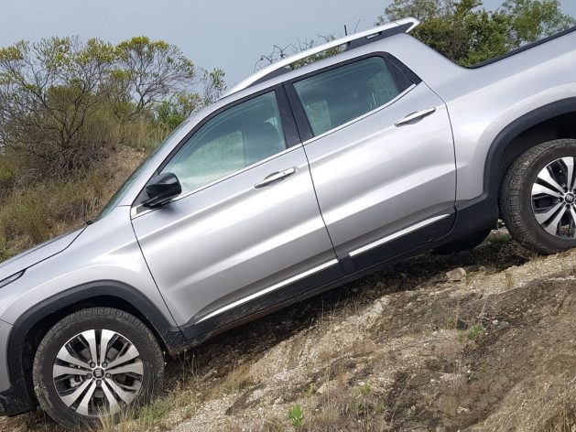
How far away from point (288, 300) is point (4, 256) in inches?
256

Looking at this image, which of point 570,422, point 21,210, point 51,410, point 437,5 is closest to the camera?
point 570,422

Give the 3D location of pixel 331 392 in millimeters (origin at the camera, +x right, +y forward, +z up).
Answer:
(244, 3659, -986)

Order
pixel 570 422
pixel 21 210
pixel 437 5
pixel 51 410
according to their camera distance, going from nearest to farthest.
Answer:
pixel 570 422
pixel 51 410
pixel 21 210
pixel 437 5

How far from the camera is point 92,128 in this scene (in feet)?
38.3

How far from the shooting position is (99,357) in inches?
163

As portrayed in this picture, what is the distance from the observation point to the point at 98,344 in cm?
414

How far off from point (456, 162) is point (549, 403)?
1856 millimetres

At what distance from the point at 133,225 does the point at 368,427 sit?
6.66 ft

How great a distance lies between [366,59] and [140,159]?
297 inches

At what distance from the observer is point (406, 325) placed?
4.49 meters

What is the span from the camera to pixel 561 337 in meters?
3.68

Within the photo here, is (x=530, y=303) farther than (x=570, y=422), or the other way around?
(x=530, y=303)

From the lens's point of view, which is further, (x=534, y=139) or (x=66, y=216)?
(x=66, y=216)

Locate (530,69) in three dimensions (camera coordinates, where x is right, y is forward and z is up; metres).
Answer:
(1.70, 4.64, 1.03)

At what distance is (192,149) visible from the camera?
4.46m

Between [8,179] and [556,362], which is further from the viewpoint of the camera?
[8,179]

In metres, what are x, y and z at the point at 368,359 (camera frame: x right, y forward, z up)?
(0.49, 3.99, -0.87)

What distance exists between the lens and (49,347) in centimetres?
407

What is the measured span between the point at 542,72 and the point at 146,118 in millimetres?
9990

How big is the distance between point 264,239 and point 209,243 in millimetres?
358

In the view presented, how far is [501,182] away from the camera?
469 centimetres

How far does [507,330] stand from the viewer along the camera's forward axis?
3955 mm
